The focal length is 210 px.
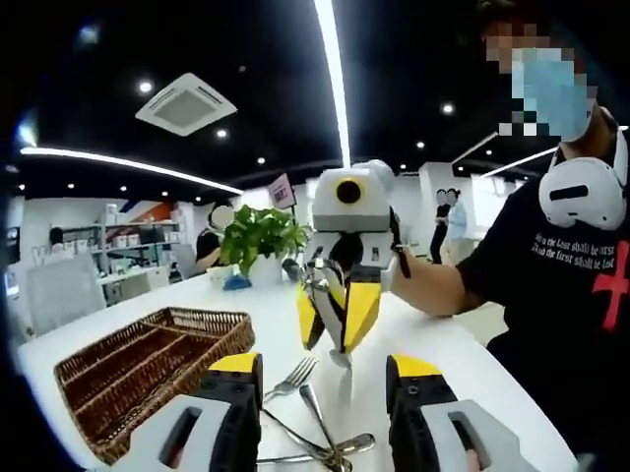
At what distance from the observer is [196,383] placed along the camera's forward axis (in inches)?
6.56

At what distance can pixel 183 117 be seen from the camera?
1.522 metres

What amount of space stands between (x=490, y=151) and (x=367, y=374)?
5054 mm

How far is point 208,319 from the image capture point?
1.164ft

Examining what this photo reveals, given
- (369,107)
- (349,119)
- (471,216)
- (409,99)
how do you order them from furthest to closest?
(471,216)
(349,119)
(369,107)
(409,99)

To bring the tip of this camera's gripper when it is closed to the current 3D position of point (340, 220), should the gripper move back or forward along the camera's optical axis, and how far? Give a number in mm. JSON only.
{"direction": "forward", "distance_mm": 72}

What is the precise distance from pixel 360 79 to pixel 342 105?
18.47 inches

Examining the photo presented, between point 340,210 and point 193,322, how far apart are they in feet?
1.265

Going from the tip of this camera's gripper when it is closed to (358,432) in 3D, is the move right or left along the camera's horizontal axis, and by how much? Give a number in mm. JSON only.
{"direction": "right", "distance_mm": 32}

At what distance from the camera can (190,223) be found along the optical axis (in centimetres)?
477.1

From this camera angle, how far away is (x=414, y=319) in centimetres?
36.7

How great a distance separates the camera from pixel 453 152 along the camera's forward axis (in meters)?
3.489

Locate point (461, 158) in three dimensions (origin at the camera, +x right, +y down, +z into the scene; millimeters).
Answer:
(3170, -2284, 3780)

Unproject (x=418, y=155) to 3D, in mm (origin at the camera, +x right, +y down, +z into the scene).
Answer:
(2011, -2181, 3869)

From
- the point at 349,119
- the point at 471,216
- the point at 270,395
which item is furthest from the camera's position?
the point at 471,216

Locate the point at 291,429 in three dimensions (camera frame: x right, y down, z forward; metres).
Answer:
(-0.034, 0.166, 0.145)

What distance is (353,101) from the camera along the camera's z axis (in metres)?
2.170

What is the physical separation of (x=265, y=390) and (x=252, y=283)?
597mm

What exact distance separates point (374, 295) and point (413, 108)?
10.568 ft

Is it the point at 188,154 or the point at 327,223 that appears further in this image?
the point at 188,154

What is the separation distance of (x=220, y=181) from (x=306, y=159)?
216.3 centimetres

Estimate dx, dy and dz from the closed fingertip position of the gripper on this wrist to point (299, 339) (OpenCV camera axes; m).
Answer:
(-0.045, 0.096, 0.215)

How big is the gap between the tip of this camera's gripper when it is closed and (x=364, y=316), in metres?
0.030

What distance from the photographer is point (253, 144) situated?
305.6 cm

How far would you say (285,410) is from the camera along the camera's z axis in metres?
0.173

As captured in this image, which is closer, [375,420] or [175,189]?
[375,420]

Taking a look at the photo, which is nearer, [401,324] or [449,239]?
[401,324]
